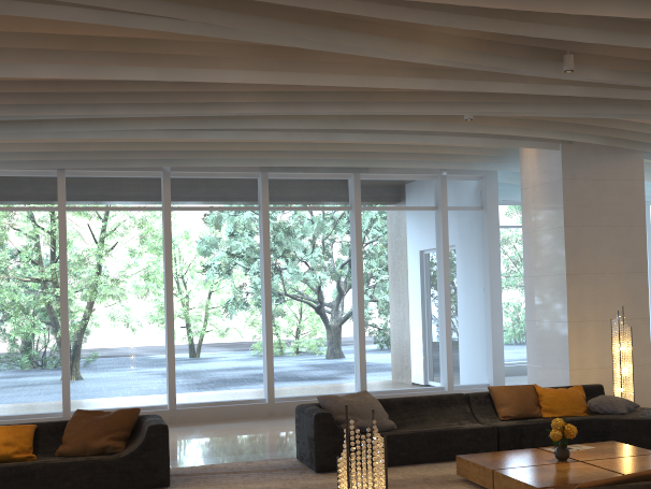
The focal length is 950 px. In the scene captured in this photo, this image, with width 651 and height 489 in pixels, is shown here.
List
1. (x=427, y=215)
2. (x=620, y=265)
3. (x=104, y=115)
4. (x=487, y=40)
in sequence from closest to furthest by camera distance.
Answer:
(x=487, y=40), (x=104, y=115), (x=620, y=265), (x=427, y=215)

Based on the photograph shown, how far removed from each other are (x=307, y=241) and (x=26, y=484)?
21.8ft

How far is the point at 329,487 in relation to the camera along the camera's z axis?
828 centimetres

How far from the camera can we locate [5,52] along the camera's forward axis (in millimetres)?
7739

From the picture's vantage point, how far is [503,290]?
19.1 m

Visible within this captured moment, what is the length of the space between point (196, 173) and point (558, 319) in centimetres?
547

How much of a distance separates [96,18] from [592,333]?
26.7ft

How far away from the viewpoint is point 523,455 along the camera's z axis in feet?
26.9

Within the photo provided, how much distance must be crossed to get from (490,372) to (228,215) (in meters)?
4.68

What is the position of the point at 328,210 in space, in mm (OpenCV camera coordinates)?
(48, -508, 14233)

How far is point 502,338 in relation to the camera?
14.6 m

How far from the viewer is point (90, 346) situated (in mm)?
13339

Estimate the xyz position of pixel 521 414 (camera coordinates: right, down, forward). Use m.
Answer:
(2.07, 1.79, 9.87)

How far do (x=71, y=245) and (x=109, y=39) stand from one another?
20.1ft

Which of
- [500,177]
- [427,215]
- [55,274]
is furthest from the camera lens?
[500,177]

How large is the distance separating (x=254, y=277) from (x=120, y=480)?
575 centimetres

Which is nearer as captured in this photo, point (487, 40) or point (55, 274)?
point (487, 40)

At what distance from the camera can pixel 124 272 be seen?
13.5 m

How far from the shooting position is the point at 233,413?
13529 millimetres

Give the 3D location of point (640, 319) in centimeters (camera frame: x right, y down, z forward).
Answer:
(423, 101, 1247)

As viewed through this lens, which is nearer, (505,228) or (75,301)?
(75,301)

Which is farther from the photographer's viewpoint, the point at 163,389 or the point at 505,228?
the point at 505,228

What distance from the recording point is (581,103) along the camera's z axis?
9.74m
